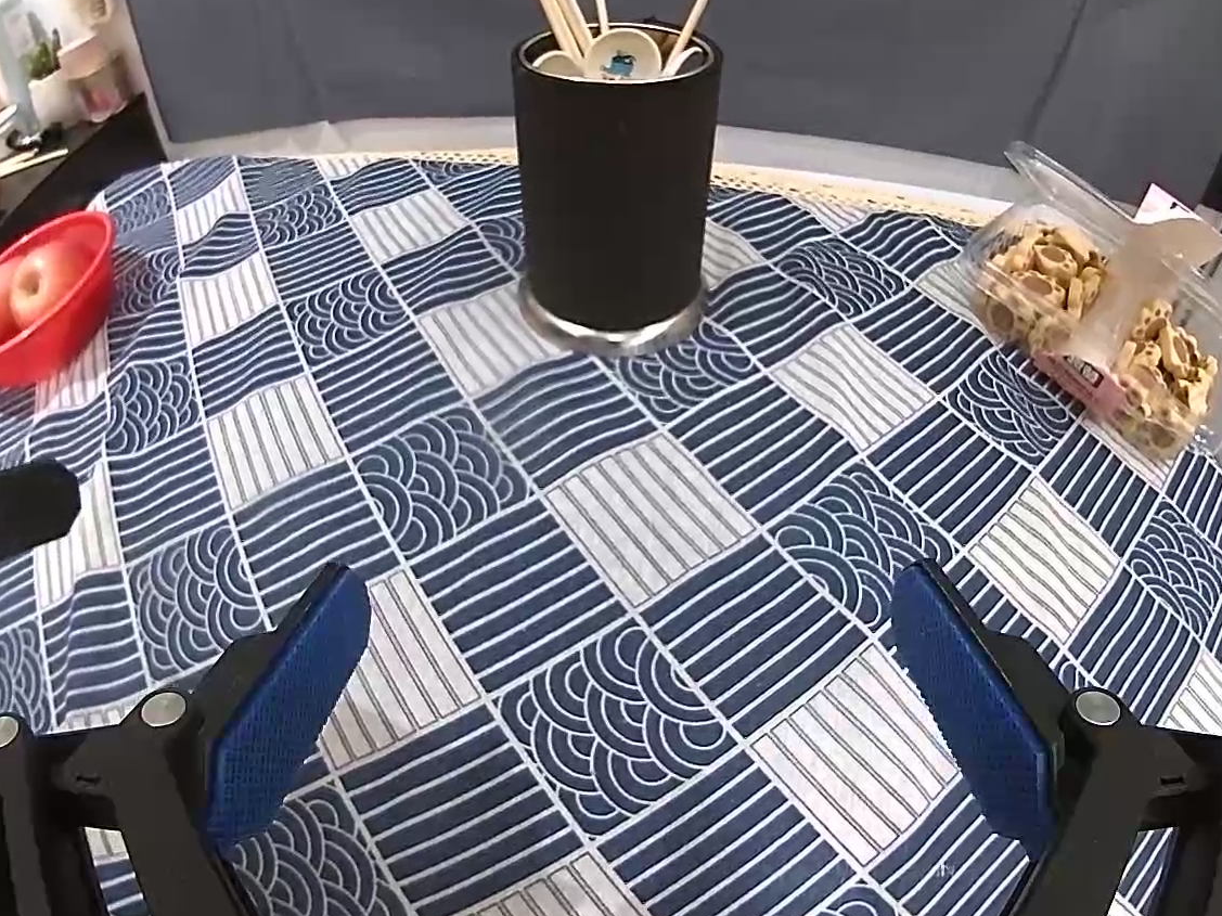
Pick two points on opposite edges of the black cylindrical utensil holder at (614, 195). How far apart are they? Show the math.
Actual span ≈ 9.8 cm
Opposite edges: (522, 192), (707, 196)
Span in pixels = sqrt((707 - 522)^2 + (196 - 192)^2) = 185 px
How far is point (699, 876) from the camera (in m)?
0.200
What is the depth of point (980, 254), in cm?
42.1
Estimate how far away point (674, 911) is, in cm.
19.0
